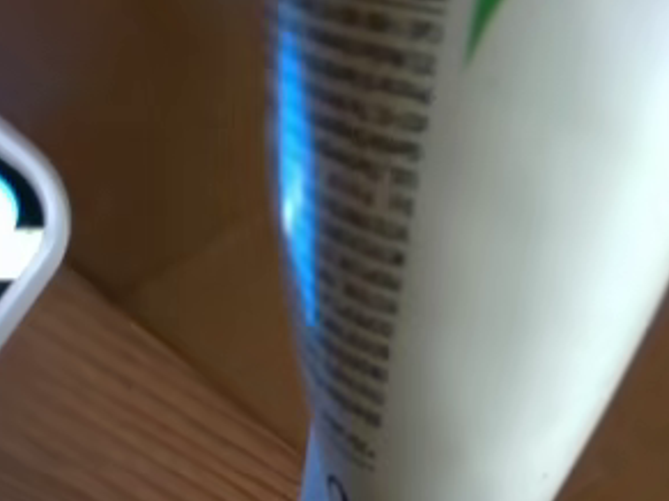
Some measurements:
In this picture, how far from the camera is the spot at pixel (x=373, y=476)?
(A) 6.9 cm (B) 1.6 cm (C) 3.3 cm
A
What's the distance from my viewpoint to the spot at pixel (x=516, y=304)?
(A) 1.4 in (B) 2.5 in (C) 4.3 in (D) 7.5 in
B
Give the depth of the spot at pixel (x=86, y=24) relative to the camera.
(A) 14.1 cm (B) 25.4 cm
B
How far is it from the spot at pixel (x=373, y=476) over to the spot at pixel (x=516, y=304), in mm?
22 mm
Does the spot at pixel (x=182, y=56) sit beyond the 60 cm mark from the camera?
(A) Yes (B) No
B
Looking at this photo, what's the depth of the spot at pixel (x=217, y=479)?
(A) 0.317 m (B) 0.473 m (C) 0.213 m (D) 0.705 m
A
